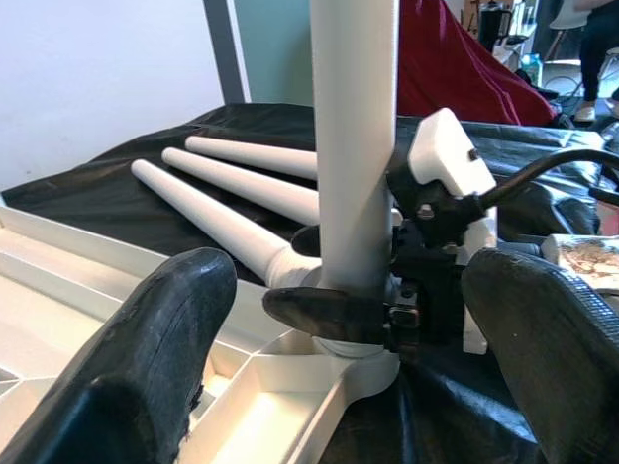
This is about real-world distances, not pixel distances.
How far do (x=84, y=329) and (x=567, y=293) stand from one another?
308 millimetres

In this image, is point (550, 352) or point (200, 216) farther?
point (200, 216)

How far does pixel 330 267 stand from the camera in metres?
0.213

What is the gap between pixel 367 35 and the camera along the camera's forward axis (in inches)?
6.43

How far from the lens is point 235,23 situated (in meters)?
0.902

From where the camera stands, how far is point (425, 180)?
16.9cm

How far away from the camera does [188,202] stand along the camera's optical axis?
43.4 cm

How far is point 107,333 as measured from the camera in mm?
63

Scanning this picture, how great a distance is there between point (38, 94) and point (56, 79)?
39 mm

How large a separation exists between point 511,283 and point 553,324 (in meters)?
0.014

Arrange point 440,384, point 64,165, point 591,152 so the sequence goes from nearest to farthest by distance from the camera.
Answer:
point 591,152 → point 440,384 → point 64,165

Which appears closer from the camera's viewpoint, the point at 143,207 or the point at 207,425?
the point at 207,425

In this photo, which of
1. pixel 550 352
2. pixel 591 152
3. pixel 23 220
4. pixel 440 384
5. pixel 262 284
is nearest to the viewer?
pixel 550 352

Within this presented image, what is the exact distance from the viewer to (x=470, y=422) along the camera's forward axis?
0.213m

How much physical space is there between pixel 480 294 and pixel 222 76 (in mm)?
918

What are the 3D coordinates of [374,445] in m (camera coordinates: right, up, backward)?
(0.034, -0.112, -0.209)

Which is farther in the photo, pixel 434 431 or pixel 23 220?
pixel 23 220

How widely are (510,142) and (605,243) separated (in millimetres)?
431

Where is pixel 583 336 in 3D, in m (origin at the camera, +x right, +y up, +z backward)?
(0.043, -0.017, -0.062)

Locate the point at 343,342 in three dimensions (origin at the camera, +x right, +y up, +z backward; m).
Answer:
(0.018, -0.060, -0.217)

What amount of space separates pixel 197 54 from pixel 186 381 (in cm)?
89.4

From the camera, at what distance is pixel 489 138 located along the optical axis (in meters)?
0.567

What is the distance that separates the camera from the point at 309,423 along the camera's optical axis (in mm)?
215
